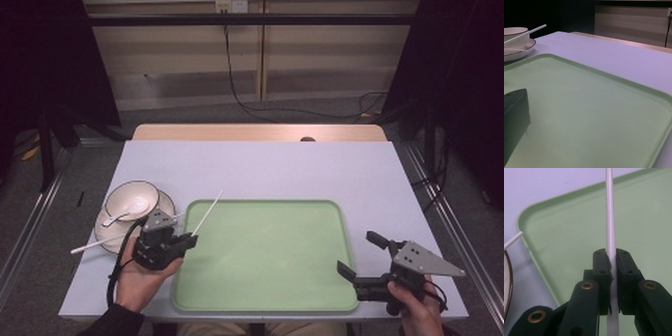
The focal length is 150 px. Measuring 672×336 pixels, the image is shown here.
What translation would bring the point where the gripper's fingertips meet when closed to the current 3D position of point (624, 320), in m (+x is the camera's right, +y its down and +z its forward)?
(0.019, 0.059, 0.032)

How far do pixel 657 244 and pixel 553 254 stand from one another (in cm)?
13.4

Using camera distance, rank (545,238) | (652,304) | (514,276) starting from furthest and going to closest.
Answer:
1. (545,238)
2. (514,276)
3. (652,304)

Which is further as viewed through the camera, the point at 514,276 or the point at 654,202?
the point at 654,202

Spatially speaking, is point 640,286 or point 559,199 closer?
point 640,286

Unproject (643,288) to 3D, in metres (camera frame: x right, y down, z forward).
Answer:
(0.025, 0.016, 0.068)

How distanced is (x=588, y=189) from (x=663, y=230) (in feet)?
0.414

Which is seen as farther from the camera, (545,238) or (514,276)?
(545,238)

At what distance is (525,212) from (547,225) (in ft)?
0.105

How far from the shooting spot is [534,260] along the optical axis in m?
0.160

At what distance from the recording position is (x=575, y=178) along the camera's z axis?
0.258 meters

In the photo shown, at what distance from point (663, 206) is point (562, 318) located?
236 mm

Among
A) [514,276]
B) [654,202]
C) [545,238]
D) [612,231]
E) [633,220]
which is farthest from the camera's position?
[654,202]

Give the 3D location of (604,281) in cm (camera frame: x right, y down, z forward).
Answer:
(0.8, 1.5, 7.6)

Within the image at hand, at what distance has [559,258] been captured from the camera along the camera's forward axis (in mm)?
175

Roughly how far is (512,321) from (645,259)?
0.509 ft

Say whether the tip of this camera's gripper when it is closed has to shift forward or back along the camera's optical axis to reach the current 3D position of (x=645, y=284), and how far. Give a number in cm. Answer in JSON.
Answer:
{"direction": "back", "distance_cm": 4.3}

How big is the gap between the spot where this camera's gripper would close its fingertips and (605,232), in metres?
0.093

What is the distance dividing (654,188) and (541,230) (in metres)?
0.203

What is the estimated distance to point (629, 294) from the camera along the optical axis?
0.246ft

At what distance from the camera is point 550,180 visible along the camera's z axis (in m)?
0.251

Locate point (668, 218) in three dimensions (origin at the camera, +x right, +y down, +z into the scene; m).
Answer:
(0.121, -0.050, 0.222)

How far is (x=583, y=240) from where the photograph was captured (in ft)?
0.622

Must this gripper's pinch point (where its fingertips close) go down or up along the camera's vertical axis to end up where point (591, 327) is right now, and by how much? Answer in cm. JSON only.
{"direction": "down", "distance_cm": 1.6}

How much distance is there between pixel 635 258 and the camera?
183mm

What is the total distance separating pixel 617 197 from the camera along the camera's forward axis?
23.6cm

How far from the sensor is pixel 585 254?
0.590 ft
